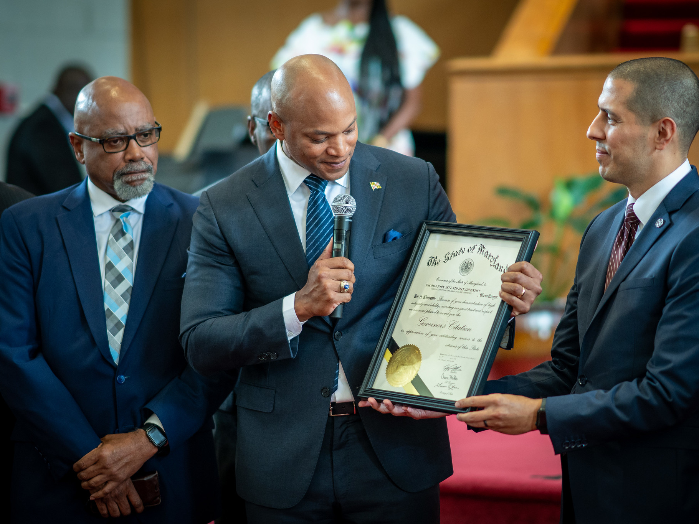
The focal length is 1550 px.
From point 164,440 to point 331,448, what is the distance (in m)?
0.60

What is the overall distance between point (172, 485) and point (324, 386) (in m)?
0.76

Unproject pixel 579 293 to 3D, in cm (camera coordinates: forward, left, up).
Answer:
(383, -57, -8)

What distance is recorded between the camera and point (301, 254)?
370cm

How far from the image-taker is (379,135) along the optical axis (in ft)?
40.8

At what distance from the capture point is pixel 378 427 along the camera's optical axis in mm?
3699

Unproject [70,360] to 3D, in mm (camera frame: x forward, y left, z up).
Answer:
(4102, 736, -261)

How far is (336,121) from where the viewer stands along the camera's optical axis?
3557 mm

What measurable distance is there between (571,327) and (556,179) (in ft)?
15.1

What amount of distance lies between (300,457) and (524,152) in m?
5.14

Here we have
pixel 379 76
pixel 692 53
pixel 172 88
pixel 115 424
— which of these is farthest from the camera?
pixel 172 88

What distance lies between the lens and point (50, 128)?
9.62 m

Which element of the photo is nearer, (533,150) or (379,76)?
(533,150)

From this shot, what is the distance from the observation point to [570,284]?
8488 mm

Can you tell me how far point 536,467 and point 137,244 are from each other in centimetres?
230

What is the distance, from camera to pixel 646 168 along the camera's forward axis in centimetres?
353

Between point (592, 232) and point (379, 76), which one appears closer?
point (592, 232)

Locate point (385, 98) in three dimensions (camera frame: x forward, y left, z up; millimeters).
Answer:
(12982, -302, 1367)

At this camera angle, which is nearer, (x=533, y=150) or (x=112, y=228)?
(x=112, y=228)

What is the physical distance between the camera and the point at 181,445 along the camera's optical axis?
429 centimetres

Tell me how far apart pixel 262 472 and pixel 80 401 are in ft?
2.19

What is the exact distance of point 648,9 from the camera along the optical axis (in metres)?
13.5

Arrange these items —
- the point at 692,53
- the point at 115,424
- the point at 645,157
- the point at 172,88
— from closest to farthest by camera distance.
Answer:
the point at 645,157 < the point at 115,424 < the point at 692,53 < the point at 172,88
